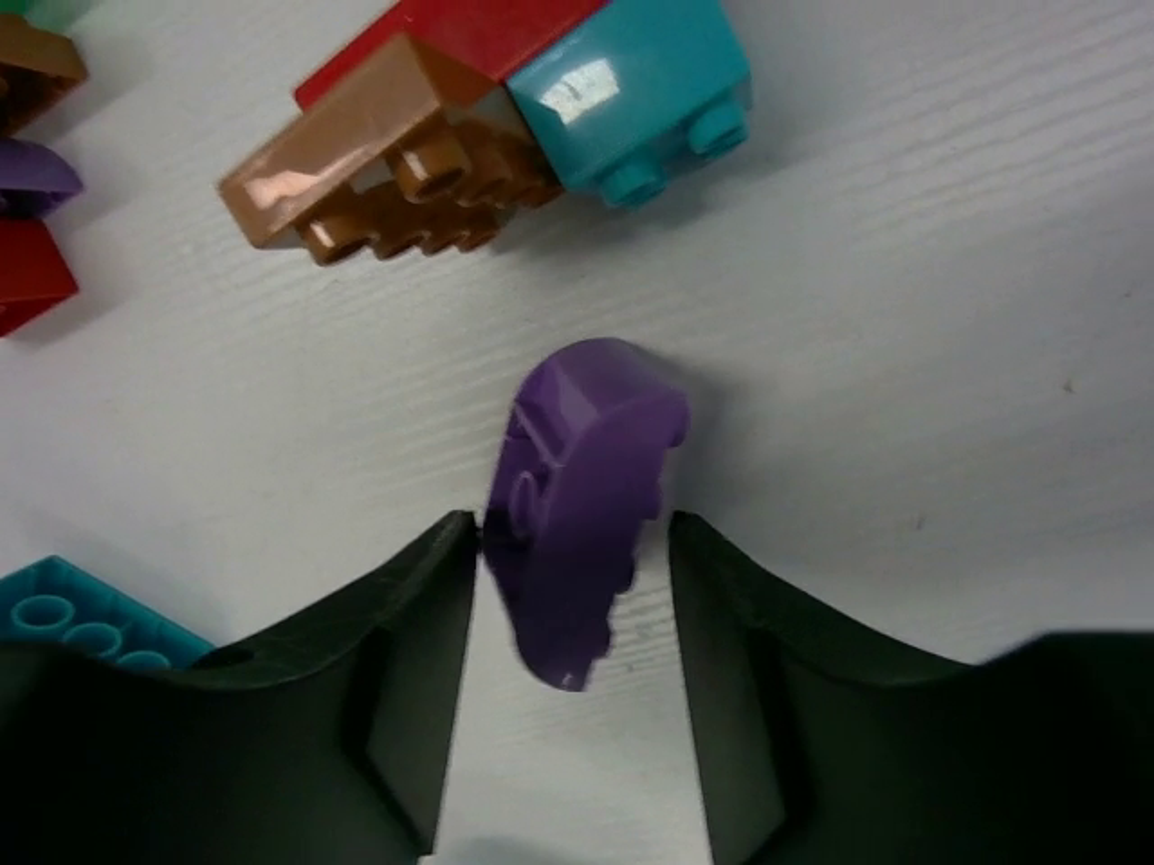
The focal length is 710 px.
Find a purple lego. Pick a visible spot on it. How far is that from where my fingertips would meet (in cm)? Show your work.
Where the fingertips would meet: pixel (571, 529), depth: about 14.9 cm
Purple lego: pixel (592, 442), depth: about 11.5 cm
Ahead = object depth - fingertip depth = 11.5 - 14.9 = -3.4 cm
Right of the fingertips: about 0.3 cm
Down from the fingertips: about -1.9 cm
Straight-line distance = sqrt(ahead^2 + right^2 + down^2) = sqrt((-3.4)^2 + 0.3^2 + (-1.9)^2) = 3.9 cm
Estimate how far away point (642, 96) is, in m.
0.100
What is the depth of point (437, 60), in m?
0.083
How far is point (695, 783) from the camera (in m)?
0.166
